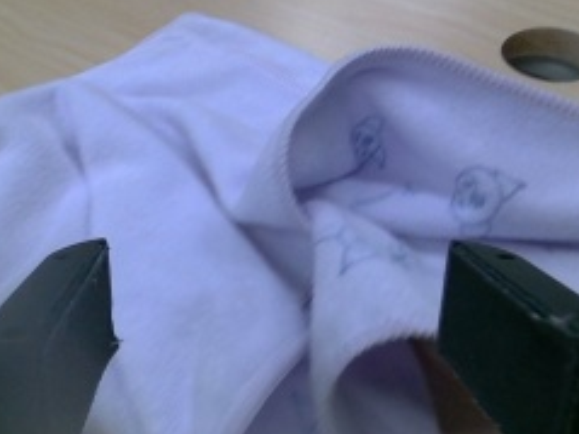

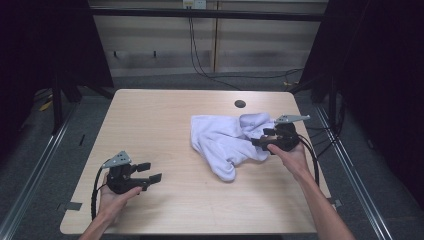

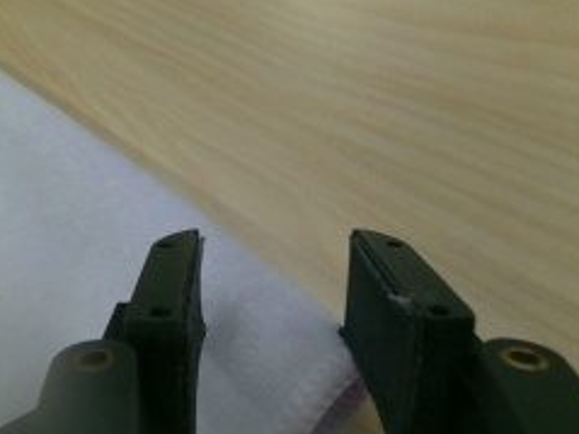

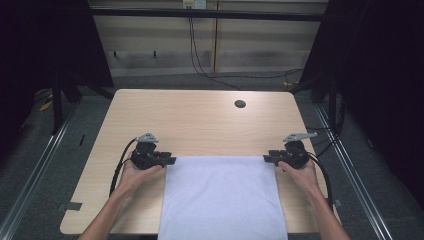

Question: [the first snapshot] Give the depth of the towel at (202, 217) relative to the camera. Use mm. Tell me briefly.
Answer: It's about 212 mm away.

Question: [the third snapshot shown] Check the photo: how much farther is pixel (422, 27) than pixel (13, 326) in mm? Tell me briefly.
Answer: About 56 mm.

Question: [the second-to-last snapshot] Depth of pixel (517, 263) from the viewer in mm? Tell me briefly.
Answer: Estimated at 140 mm.

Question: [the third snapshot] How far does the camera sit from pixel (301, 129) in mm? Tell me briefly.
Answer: Roughly 170 mm.

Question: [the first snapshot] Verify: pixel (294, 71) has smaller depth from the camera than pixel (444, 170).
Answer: no

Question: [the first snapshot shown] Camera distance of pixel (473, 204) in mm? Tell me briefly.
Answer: It's about 215 mm away.

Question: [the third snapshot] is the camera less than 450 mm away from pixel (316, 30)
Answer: yes

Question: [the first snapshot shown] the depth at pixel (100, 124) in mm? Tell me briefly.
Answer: About 243 mm from the camera.

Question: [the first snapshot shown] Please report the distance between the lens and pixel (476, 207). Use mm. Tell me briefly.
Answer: It's roughly 215 mm from the lens.

